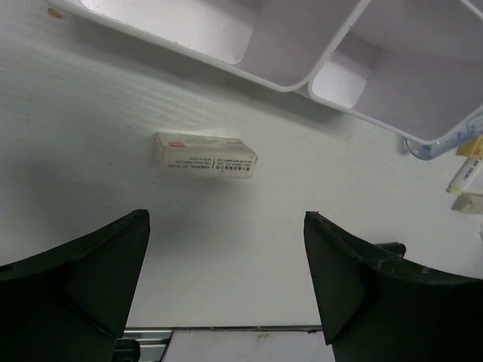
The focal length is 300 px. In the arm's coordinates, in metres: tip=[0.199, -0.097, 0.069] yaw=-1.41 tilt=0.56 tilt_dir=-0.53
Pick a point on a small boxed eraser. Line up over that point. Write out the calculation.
Small boxed eraser: pixel (205, 156)
Where the gripper would land: (195, 172)
Offset right in the picture: about 0.000 m
Offset up in the picture: about 0.021 m
Picture right, in the arm's axes = (cos(yaw), sin(yaw)) = (cos(-1.41), sin(-1.41)) = (0.160, -0.987)
Picture up, in the arm's axes = (-sin(yaw), cos(yaw)) = (0.987, 0.160)
Move = offset right * picture right + offset up * picture up = 0.000 * (0.160, -0.987) + 0.021 * (0.987, 0.160) = (0.021, 0.003) m
Target = tip + move = (0.199, -0.097) + (0.021, 0.003) = (0.220, -0.094) m
Distance to move = sqrt(0.021^2 + 0.003^2) = 0.021 m
Lined up already (within 0.02 m)? 0.021 >= 0.02, so no
